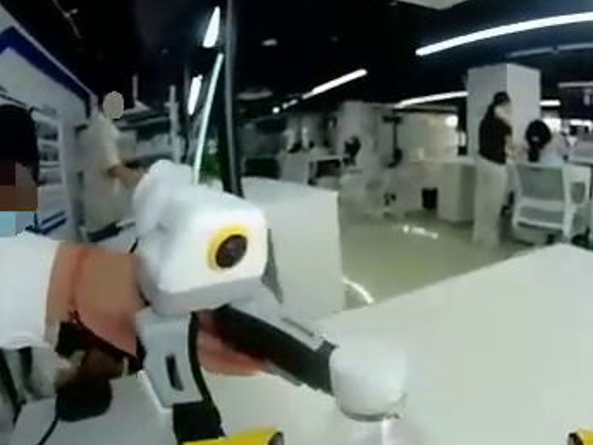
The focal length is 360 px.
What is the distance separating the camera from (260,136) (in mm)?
5153

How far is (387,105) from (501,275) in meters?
5.332

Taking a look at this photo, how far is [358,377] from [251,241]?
0.100 m

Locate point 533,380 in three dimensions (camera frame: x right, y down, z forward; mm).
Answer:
(251, 173, 306)

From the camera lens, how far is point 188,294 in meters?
0.193

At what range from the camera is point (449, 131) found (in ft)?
16.786

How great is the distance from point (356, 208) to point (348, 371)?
4.714m

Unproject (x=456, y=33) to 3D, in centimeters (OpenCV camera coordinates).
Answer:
(191.5, -265.5, 413.5)

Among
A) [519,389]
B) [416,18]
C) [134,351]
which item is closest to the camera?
[134,351]

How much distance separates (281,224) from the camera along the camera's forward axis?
186.3cm

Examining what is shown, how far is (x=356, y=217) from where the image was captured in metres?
4.699

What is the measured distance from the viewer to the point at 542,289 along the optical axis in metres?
0.519

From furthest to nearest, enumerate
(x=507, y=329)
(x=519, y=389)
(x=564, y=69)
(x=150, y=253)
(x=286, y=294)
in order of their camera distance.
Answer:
(x=564, y=69)
(x=286, y=294)
(x=507, y=329)
(x=519, y=389)
(x=150, y=253)

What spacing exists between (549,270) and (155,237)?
0.709 meters

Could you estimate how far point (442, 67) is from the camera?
5.368m

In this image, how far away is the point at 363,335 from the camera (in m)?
0.484

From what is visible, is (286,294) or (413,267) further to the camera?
(413,267)

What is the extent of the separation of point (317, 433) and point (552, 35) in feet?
18.480

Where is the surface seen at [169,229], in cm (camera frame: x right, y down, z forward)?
(-6.9, 0.2, 18.8)

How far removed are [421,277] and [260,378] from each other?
7.478ft

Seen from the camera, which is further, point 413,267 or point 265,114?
point 265,114

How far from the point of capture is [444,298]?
55.7 centimetres

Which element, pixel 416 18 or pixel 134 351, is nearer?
pixel 134 351
